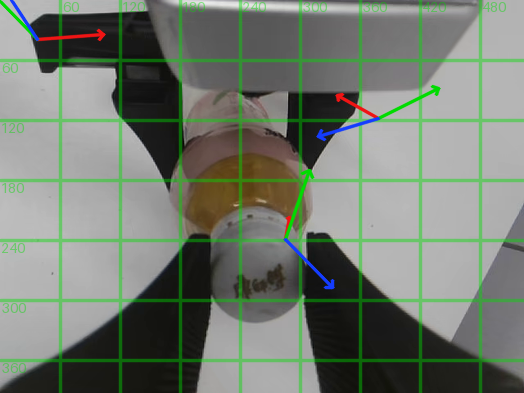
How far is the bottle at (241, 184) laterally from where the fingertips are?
Left 0.006 m

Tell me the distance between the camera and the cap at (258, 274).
0.112 m

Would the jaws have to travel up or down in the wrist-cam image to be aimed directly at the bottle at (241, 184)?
Up

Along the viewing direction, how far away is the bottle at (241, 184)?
0.132 m

